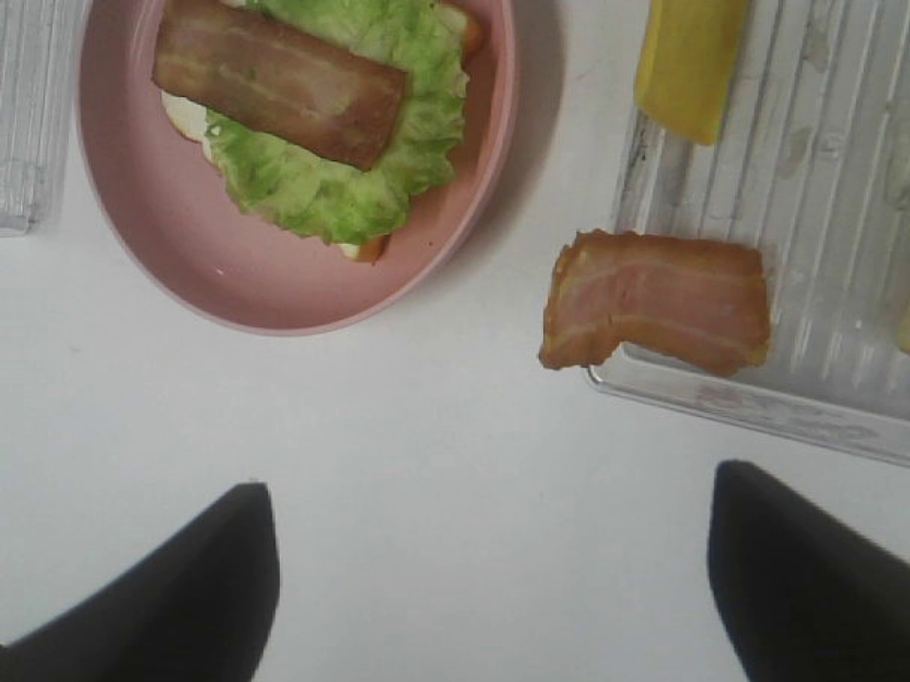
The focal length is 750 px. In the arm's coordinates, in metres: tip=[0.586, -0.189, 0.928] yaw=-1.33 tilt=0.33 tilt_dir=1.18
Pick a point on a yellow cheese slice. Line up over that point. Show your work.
Yellow cheese slice: at (693, 36)
Spot straight below the gripper: (572, 370)
Gap right in the picture ≈ 0.031 m
Gap up in the picture ≈ 0.110 m
Picture right, in the arm's axes = (cos(yaw), sin(yaw)) = (cos(-1.33), sin(-1.33)) = (0.238, -0.971)
Picture up, in the arm's axes = (-sin(yaw), cos(yaw)) = (0.971, 0.238)
Move = gap right × picture right + gap up × picture up = 0.031 × (0.238, -0.971) + 0.110 × (0.971, 0.238) = (0.114, -0.004) m
New position = tip + move = (0.586, -0.189) + (0.114, -0.004) = (0.700, -0.193) m
Length of the move = √(0.114² + (-0.004)²) = 0.114 m
Lined up already (within 0.02 m)? 0.114 ≥ 0.02, so no
